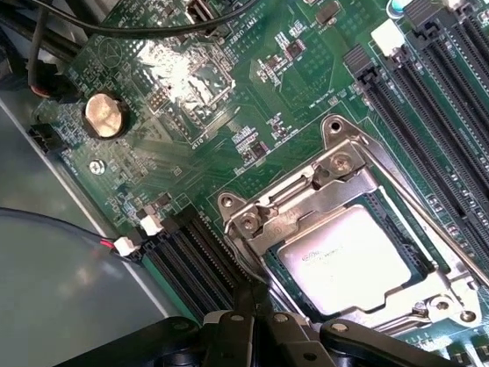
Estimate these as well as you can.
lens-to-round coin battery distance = 16 centimeters
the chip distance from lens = 15 centimeters
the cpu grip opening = 4 centimeters
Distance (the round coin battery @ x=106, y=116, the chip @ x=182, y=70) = 4 centimeters
